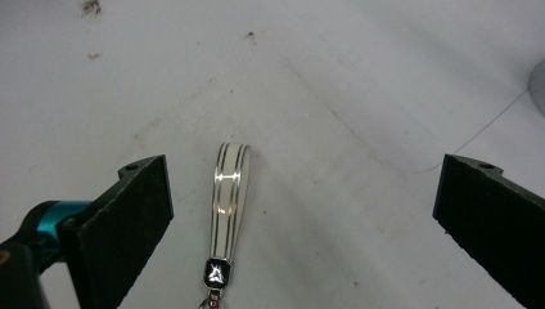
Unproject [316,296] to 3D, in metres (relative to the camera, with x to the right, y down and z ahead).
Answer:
(0.027, 0.085, 0.166)

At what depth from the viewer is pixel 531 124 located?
179mm

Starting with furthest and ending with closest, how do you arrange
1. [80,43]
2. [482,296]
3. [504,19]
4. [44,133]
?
[80,43] → [44,133] → [504,19] → [482,296]

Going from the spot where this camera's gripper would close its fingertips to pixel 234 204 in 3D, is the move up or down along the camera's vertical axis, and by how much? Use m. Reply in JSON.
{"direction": "down", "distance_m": 0.024}

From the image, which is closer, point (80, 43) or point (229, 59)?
point (229, 59)

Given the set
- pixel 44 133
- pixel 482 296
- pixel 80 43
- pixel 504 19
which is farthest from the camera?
pixel 80 43

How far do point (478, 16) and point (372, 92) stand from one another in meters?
0.099

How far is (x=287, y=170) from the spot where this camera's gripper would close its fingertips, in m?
0.078

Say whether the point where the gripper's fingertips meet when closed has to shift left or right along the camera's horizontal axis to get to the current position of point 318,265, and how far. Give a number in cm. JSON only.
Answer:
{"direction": "right", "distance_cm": 1.9}

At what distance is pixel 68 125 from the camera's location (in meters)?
0.222

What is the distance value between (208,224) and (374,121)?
0.435 feet

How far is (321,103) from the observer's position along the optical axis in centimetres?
20.1

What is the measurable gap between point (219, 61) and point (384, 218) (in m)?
0.167

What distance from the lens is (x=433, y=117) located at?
188 millimetres

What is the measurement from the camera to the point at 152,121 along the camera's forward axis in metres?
0.213

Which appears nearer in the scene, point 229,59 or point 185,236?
point 185,236

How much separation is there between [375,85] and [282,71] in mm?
69

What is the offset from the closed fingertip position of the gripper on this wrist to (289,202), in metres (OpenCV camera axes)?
(0.003, 0.025, 0.071)

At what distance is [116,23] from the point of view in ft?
0.806

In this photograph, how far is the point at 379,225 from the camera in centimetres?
17.3

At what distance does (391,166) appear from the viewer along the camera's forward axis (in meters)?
0.182

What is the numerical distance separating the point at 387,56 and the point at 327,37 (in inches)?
1.85

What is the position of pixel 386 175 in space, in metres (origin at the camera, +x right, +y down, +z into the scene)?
(0.074, 0.014, 0.181)

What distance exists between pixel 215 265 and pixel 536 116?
0.225 metres

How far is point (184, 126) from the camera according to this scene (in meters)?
0.209

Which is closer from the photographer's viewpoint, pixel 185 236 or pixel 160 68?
pixel 185 236

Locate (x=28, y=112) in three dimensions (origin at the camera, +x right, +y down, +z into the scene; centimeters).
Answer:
(-20.2, -3.4, 23.0)
